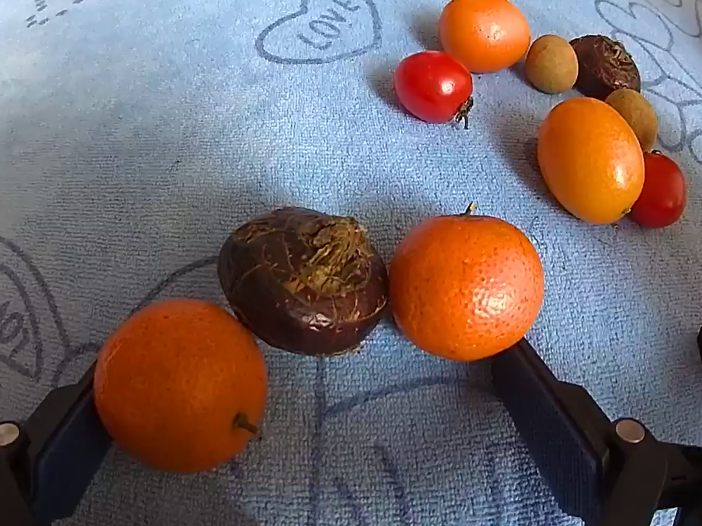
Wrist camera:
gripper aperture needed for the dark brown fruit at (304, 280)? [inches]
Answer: 1.6 in.
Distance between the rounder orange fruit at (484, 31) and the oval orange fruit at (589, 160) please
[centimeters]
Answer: 7.6 cm.
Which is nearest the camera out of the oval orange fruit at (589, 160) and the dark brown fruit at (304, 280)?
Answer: The dark brown fruit.
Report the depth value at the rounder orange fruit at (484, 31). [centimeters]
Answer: 15.8 cm.
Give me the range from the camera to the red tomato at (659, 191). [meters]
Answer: 0.117 m.
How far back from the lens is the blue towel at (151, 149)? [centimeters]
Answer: 15.3 cm.
